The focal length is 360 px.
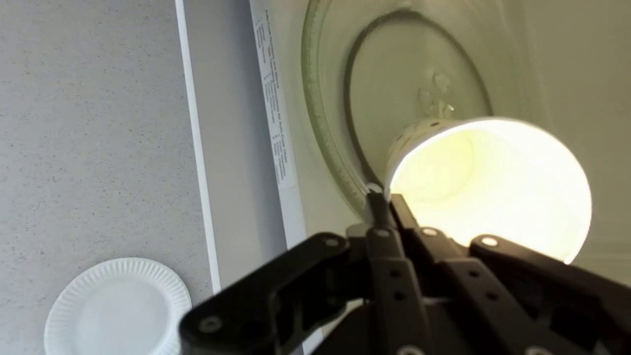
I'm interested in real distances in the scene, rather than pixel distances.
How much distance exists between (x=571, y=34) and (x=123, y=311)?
77.9cm

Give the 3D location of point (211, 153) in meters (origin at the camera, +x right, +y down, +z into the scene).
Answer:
(-0.075, -0.018, 0.254)

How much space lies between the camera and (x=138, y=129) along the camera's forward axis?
0.71 m

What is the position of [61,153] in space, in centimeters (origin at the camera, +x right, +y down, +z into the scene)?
(-45.3, -4.5, 63.8)

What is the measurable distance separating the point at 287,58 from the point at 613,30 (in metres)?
0.32

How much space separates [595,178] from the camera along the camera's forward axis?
361 millimetres

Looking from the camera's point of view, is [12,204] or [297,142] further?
[12,204]

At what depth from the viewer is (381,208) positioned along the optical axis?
0.15 m

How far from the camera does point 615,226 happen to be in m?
0.35

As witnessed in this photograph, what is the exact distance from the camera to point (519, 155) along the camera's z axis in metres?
0.19

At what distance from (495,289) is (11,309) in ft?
2.44

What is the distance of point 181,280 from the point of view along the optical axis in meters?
0.71

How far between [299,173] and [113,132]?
0.59 meters

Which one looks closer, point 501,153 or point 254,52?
point 501,153

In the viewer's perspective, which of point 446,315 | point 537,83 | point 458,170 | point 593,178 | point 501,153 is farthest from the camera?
point 537,83

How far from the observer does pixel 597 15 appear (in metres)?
0.35

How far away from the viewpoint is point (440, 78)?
12.47 inches

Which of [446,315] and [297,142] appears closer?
[446,315]

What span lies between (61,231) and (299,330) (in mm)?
679

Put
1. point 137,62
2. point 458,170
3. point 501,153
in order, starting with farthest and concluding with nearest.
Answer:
point 137,62 > point 458,170 > point 501,153

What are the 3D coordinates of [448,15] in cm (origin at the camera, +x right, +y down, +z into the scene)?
(12.1, -15.2, 33.6)

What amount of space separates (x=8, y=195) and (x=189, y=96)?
1.754 ft

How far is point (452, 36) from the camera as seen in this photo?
0.34 metres
